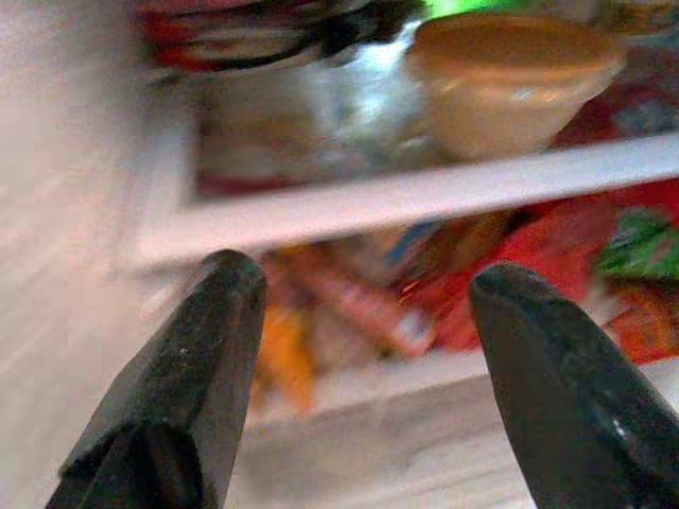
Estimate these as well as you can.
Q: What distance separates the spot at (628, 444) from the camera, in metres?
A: 0.056 m
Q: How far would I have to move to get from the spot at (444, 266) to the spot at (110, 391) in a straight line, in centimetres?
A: 35.4 cm
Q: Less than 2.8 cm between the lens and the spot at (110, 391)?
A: No
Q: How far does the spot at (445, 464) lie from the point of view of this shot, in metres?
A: 0.619 m
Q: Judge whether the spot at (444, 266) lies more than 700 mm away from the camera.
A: No
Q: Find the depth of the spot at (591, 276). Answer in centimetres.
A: 38.8 cm
